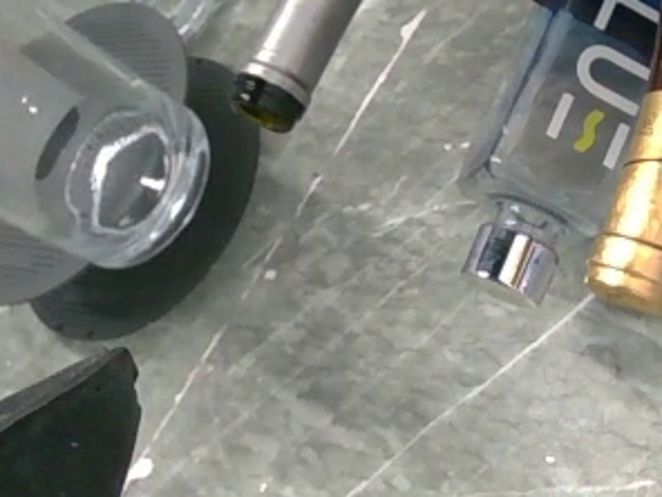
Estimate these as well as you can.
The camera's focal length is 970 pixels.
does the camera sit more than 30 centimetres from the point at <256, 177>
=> Yes
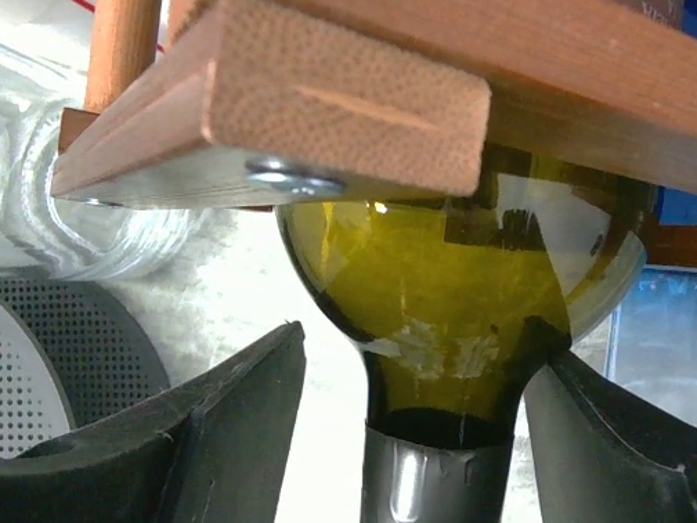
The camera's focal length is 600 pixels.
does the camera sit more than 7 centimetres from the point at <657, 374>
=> Yes
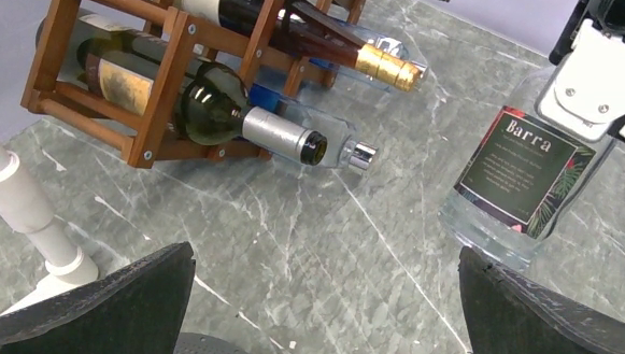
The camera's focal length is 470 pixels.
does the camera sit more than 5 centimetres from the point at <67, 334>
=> Yes
